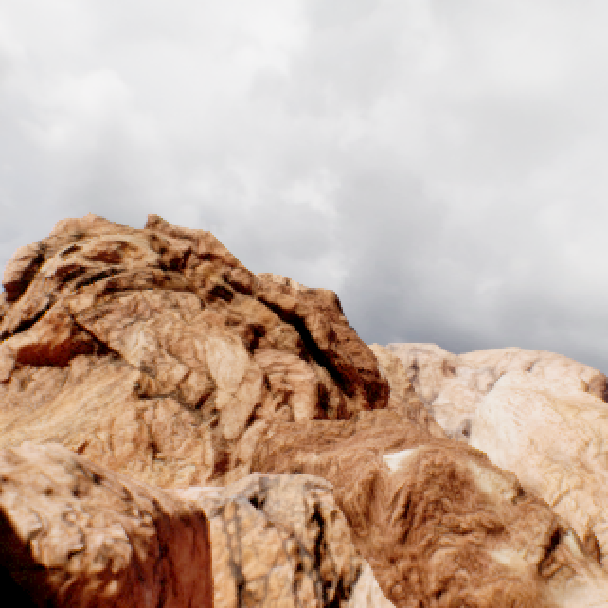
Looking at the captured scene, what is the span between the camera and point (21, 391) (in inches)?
1517

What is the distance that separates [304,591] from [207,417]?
1471 centimetres

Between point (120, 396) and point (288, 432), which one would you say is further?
point (288, 432)

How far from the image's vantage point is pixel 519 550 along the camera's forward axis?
27.1 metres

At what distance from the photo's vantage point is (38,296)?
41.5m

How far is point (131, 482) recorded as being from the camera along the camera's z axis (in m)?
10.6

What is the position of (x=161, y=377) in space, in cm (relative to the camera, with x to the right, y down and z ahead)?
(-886, 468, 3880)

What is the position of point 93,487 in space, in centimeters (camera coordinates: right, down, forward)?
(-297, 262, 886)

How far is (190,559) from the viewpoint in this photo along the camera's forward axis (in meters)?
10.4

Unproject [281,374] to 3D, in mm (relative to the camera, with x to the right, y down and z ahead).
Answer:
(-1565, 5110, 44203)

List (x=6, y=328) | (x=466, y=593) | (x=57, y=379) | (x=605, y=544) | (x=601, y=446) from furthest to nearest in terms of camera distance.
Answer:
(x=6, y=328)
(x=57, y=379)
(x=601, y=446)
(x=605, y=544)
(x=466, y=593)

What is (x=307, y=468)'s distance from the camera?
33.5 metres

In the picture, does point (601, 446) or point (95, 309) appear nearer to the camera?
point (601, 446)

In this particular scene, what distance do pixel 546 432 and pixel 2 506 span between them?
35.9 m

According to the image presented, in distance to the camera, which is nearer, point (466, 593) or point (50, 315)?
point (466, 593)

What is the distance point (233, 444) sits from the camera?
38799 mm

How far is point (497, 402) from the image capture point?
133 ft

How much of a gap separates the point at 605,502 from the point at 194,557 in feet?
97.8

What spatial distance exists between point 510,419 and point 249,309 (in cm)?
2124

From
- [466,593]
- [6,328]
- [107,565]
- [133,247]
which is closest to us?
[107,565]

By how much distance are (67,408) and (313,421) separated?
15402mm

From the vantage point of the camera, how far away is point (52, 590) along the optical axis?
265 inches

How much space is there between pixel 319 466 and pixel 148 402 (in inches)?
446
